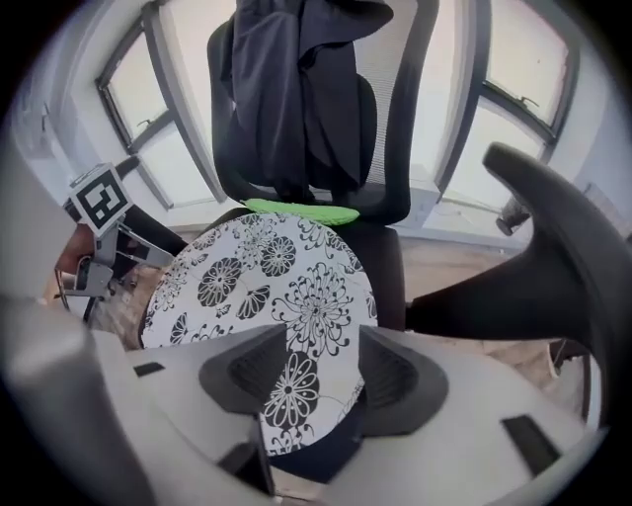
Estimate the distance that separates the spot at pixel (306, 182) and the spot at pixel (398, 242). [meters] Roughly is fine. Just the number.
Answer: 0.23
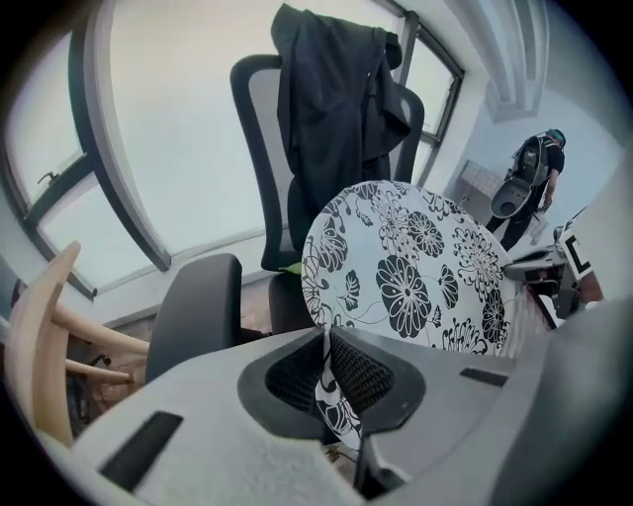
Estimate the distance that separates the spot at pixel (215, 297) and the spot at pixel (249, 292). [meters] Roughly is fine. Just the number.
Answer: 0.88
